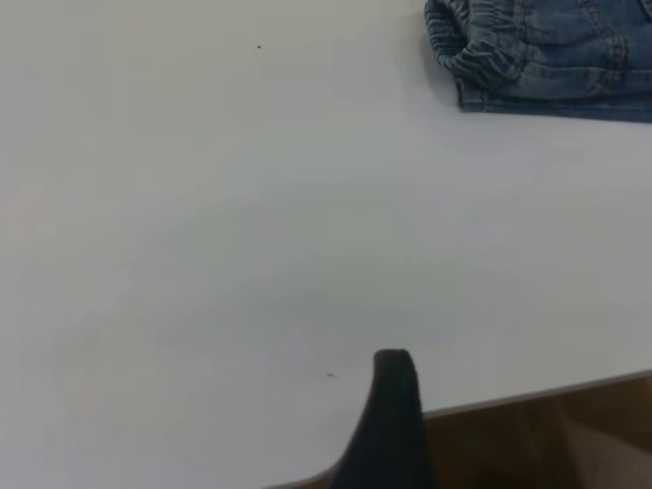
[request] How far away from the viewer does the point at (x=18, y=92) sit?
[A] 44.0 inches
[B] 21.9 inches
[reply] [B]
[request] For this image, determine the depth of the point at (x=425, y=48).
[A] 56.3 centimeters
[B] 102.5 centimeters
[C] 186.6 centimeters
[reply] [A]
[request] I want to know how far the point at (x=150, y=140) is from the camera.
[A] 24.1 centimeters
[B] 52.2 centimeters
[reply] [B]
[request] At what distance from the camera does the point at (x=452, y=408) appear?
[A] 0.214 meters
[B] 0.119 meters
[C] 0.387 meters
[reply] [C]
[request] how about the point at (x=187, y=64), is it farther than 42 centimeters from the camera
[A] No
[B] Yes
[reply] [B]
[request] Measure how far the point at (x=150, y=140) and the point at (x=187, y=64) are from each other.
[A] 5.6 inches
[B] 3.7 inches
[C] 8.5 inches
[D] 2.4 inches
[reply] [B]
